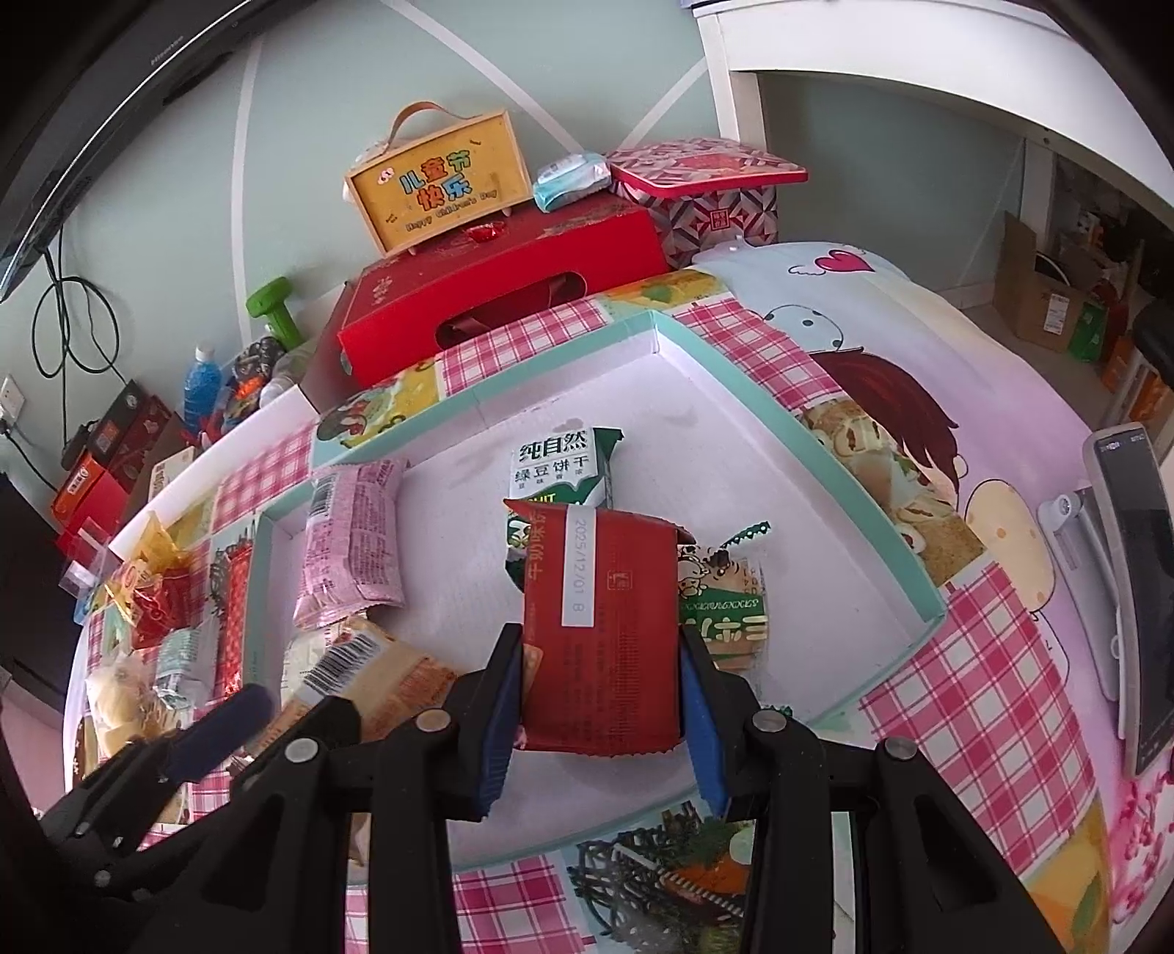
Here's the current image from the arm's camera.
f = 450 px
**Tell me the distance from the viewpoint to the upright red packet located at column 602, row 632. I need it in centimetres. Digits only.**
11.1

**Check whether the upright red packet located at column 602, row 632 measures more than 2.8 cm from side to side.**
Yes

